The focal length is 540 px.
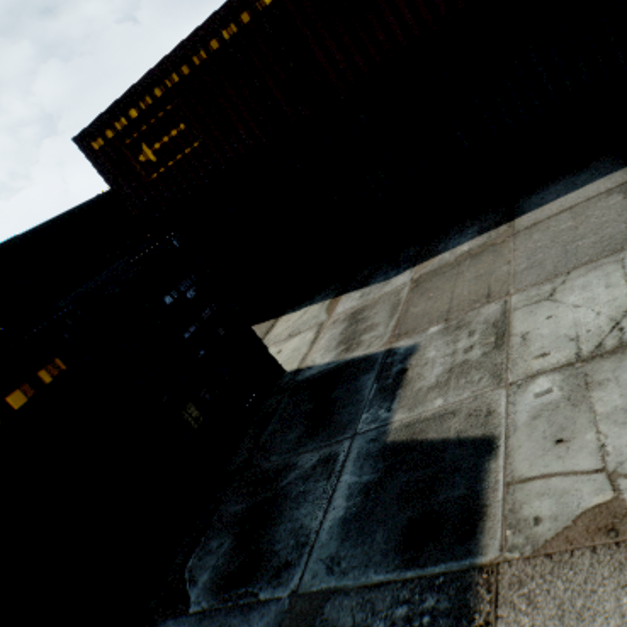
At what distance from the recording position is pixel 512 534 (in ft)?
13.1

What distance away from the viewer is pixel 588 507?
3744 mm

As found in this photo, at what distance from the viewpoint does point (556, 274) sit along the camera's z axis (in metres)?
6.64

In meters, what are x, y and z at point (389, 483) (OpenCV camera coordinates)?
(0.77, 1.64, 5.36)

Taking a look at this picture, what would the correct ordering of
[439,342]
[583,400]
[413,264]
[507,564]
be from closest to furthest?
[507,564] < [583,400] < [439,342] < [413,264]

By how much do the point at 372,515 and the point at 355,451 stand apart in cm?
113

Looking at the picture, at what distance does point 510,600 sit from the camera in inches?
141

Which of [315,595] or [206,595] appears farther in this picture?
[206,595]

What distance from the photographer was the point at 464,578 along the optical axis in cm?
395

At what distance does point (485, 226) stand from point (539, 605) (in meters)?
7.30

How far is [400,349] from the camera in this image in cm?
764

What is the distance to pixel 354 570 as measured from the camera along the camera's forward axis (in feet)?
15.5

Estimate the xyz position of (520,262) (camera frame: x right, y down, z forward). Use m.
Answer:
(3.00, -0.74, 7.54)

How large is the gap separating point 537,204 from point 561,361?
4.64 meters

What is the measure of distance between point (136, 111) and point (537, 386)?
1087cm

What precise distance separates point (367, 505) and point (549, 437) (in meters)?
1.85

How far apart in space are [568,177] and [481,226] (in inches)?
67.8

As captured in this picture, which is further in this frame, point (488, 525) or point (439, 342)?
point (439, 342)

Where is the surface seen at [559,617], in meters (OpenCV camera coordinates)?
(1.50, 1.84, 3.29)

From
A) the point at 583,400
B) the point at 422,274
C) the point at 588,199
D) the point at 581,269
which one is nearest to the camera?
the point at 583,400

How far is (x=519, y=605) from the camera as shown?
352 centimetres

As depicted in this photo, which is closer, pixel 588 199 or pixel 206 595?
pixel 206 595

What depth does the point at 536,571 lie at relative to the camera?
3625 millimetres
